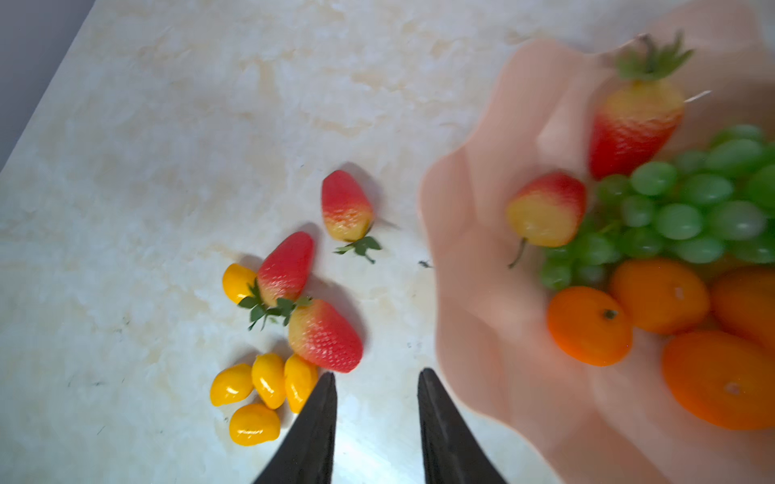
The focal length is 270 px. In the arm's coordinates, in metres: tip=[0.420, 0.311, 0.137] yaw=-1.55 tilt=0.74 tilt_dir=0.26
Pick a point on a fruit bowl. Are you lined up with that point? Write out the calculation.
Fruit bowl: at (604, 420)
Where the gripper would land if lowered straight down: (413, 345)
Error right in the picture ≈ 0.109 m
Error up in the picture ≈ -0.031 m
Picture right, in the arm's axes = (cos(yaw), sin(yaw)) = (cos(-1.55), sin(-1.55)) = (0.021, -1.000)
Picture up, in the arm's axes = (-sin(yaw), cos(yaw)) = (1.000, 0.021)
Move = error right × picture right + error up × picture up = 0.109 × (0.021, -1.000) + (-0.031) × (1.000, 0.021) = (-0.029, -0.110) m
Target = tip + move = (0.420, 0.311) + (-0.029, -0.110) = (0.391, 0.201) m
Length of the move = √((-0.029)² + (-0.110)²) = 0.114 m
Lined up (within 0.02 m)? 0.114 ≥ 0.02, so no
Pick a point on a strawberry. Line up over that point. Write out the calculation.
Strawberry: at (636, 119)
Where the gripper would land if lowered straight down: (413, 345)
Error right in the picture ≈ 0.137 m
Error up in the picture ≈ 0.123 m
Picture right, in the arm's axes = (cos(yaw), sin(yaw)) = (cos(-1.55), sin(-1.55)) = (0.021, -1.000)
Picture up, in the arm's axes = (-sin(yaw), cos(yaw)) = (1.000, 0.021)
Move = error right × picture right + error up × picture up = 0.137 × (0.021, -1.000) + 0.123 × (1.000, 0.021) = (0.126, -0.134) m
Target = tip + move = (0.420, 0.311) + (0.126, -0.134) = (0.546, 0.177) m
Length of the move = √(0.126² + (-0.134)²) = 0.184 m
Lined up to begin with (within 0.02 m)? 0.184 ≥ 0.02, so no
